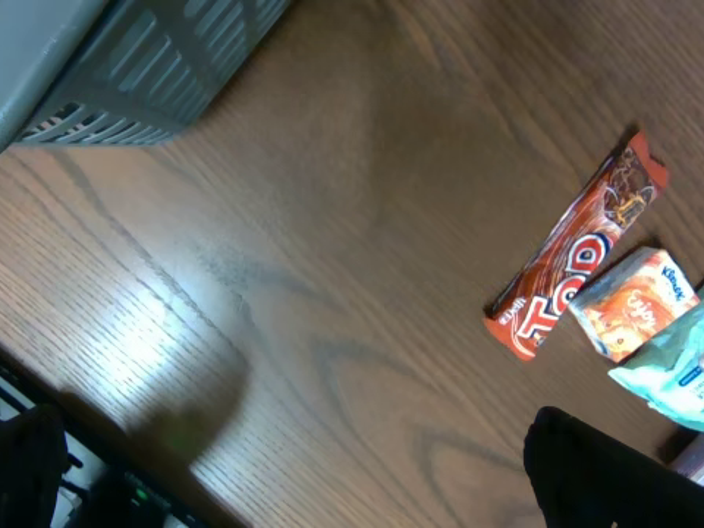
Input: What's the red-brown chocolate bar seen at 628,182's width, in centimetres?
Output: Somewhere near 4.0 centimetres.
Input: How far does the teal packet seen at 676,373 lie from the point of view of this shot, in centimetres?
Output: The teal packet seen at 676,373 sits about 33.6 centimetres away.
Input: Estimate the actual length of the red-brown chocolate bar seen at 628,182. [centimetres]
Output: 17.0 centimetres.
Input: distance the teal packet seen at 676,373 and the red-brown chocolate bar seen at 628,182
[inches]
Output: Just about 5.5 inches.
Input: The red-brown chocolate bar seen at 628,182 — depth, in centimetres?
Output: That's 33.6 centimetres.
